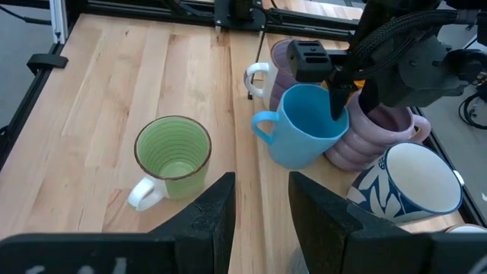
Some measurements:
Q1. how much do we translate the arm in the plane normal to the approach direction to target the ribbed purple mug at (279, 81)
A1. 4.3cm right and 0.9cm up.

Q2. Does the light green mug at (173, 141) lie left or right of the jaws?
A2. Left.

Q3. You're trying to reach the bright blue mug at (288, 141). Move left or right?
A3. Right.

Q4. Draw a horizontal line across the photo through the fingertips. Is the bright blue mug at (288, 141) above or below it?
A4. Above.

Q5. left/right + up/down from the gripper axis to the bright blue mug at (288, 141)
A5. 4.9cm right and 5.9cm down.

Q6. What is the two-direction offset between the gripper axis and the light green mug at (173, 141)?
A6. 10.5cm left and 6.8cm down.

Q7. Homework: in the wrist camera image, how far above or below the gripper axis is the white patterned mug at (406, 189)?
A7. 8.5cm down.

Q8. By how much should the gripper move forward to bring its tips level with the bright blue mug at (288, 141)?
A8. 19.9cm.

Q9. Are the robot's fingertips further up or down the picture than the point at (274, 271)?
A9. Up.

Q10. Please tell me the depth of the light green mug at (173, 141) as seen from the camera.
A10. 33.9cm.

